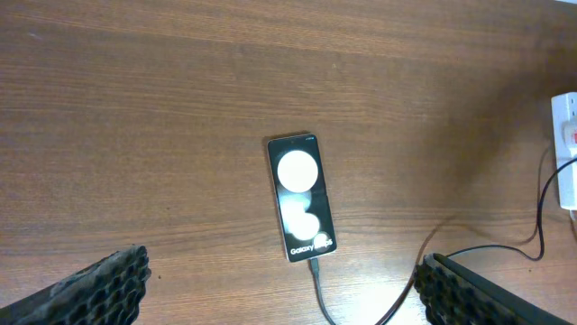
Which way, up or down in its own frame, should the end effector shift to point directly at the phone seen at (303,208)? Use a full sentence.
In the gripper's own frame, pointing straight at the phone seen at (303,208) requires the gripper to move down.

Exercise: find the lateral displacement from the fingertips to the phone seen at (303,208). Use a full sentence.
Laterally, the phone seen at (303,208) lies away from the gripper tips by 0.020 m to the right.

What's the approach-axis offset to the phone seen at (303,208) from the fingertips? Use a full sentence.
The fingertips would draw level with the phone seen at (303,208) after a forward move of 0.258 m.

